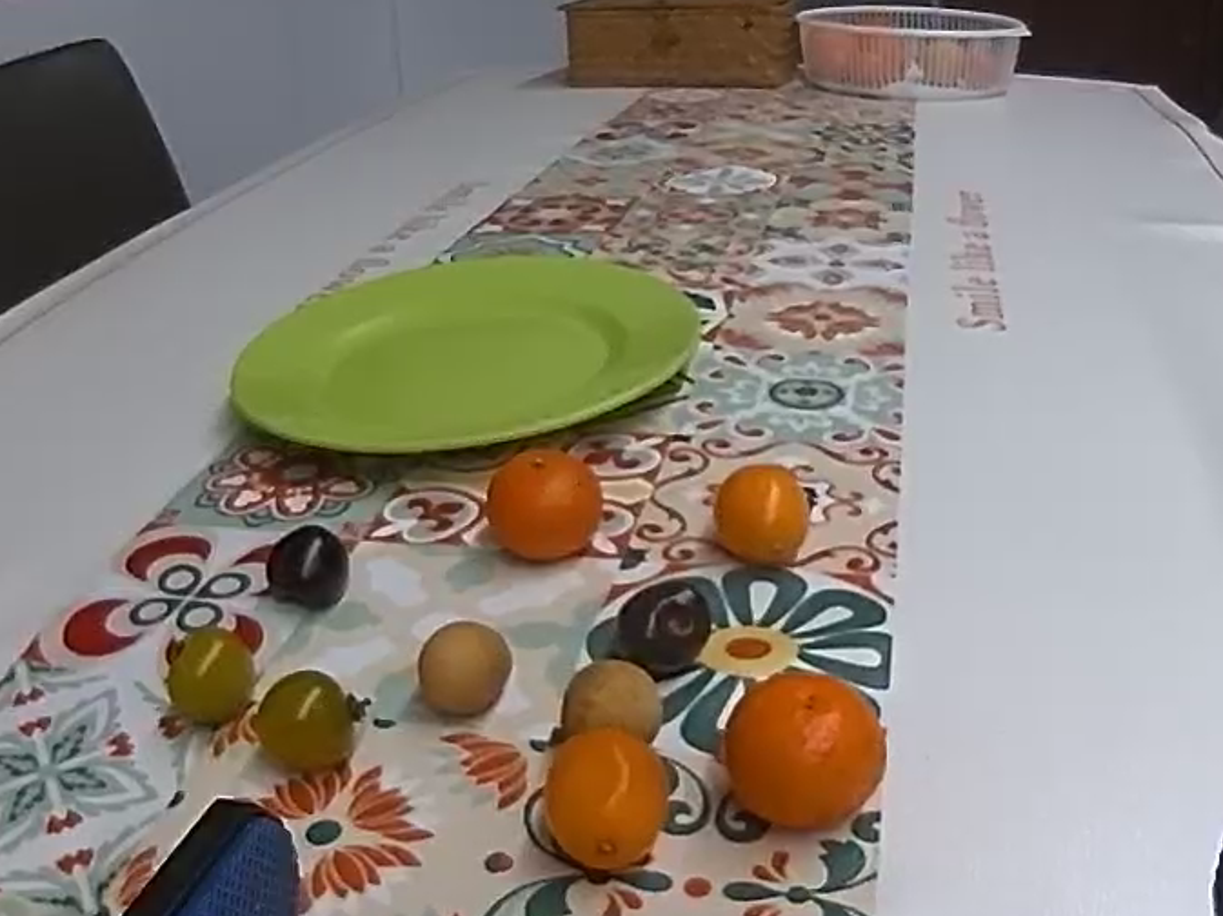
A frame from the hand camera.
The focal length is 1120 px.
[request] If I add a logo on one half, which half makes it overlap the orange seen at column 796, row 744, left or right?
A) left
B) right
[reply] B
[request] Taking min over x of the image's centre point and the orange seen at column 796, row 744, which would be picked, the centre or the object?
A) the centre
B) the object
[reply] A
